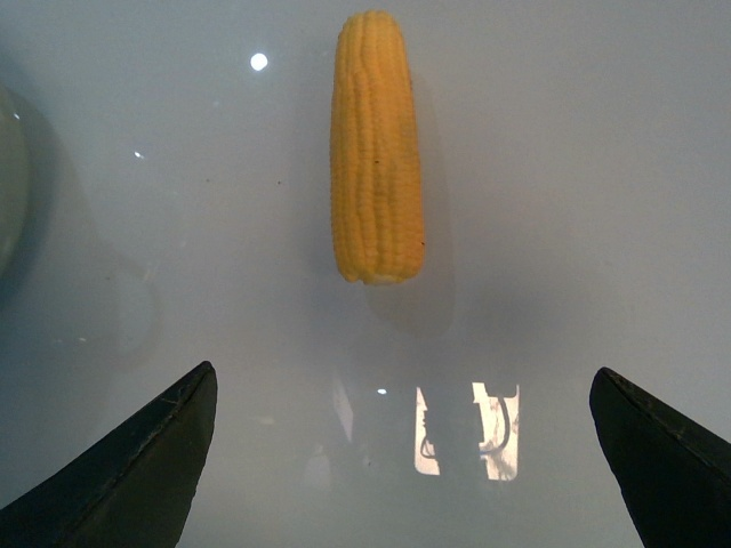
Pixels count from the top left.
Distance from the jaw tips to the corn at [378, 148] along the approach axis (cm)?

Depth-wise, along the approach, the corn at [378, 148] lies in front of the fingers by 15.4 cm.

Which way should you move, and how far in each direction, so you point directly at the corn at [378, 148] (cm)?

The sideways and vertical offset from the gripper's axis to the corn at [378, 148] is 0.2 cm to the left and 1.2 cm up.

